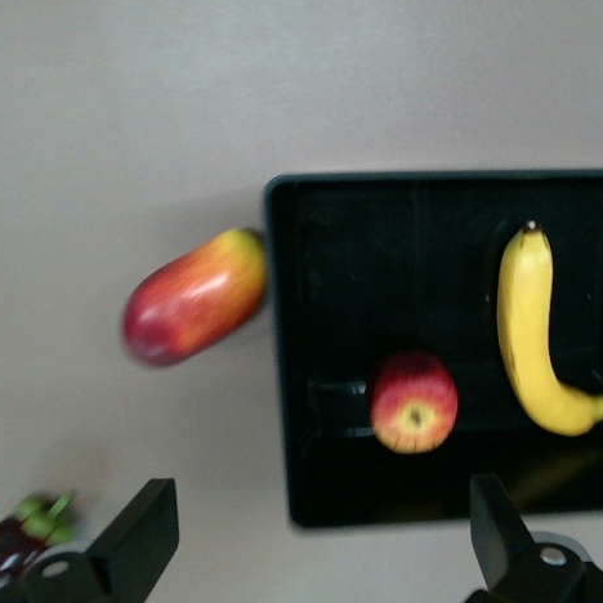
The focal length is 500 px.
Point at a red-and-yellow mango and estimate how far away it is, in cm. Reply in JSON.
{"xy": [192, 298], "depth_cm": 32.8}
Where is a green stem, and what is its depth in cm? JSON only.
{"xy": [22, 532], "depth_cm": 39.9}
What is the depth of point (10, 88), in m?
0.33
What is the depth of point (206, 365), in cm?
40.5
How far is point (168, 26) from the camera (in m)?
0.32
